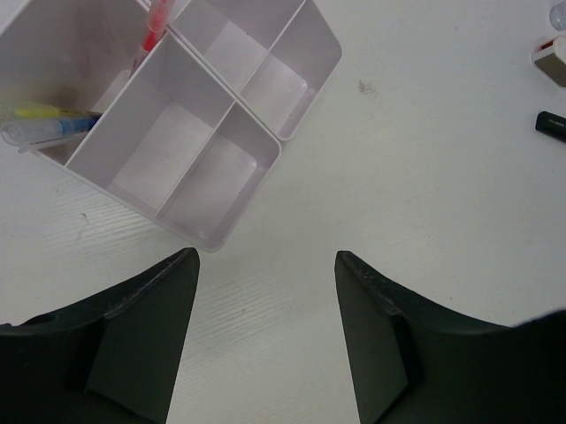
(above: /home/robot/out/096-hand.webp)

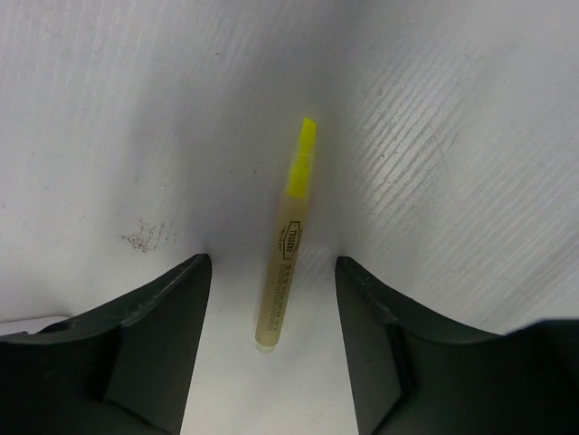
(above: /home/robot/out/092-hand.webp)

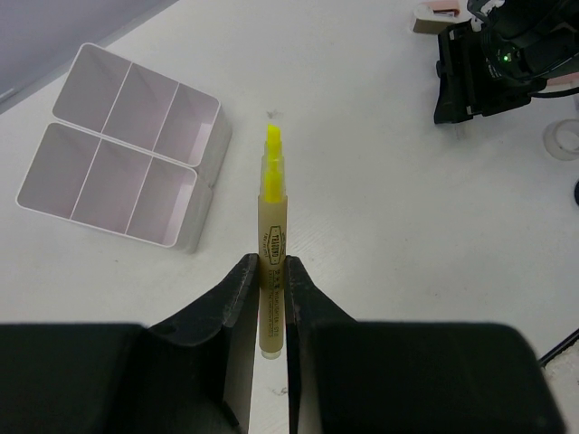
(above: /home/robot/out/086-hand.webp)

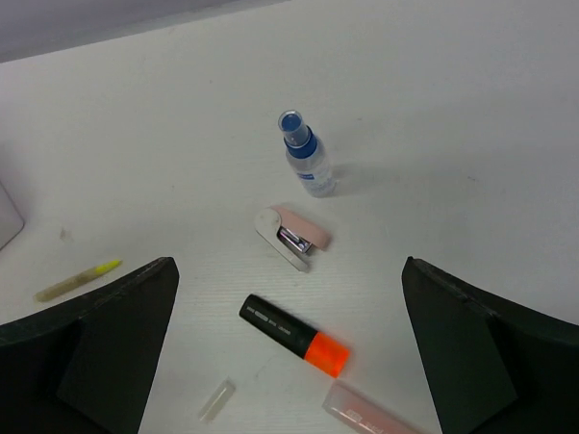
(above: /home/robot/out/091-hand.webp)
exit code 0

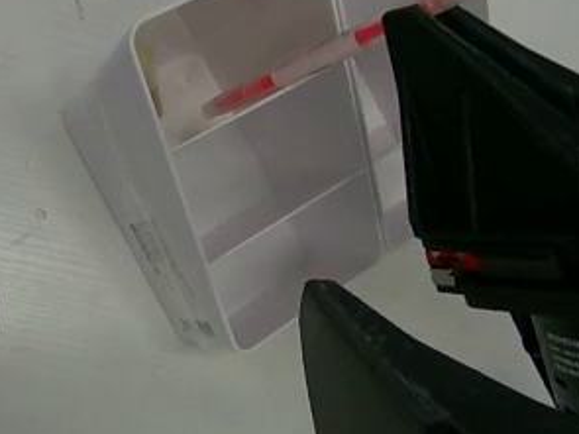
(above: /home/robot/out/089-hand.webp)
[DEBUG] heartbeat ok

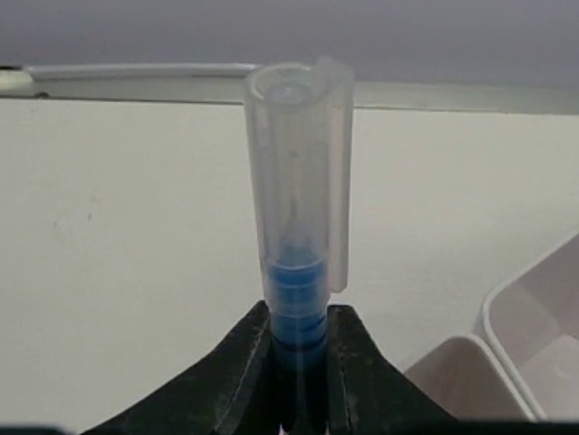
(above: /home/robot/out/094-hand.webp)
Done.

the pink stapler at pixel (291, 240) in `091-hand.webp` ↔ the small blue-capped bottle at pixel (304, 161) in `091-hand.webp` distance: 85 millimeters
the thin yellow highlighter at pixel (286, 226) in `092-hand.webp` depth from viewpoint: 139 millimeters
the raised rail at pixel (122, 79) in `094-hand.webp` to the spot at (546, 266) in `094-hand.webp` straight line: 315 millimeters
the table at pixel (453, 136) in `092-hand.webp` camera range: 121 millimeters
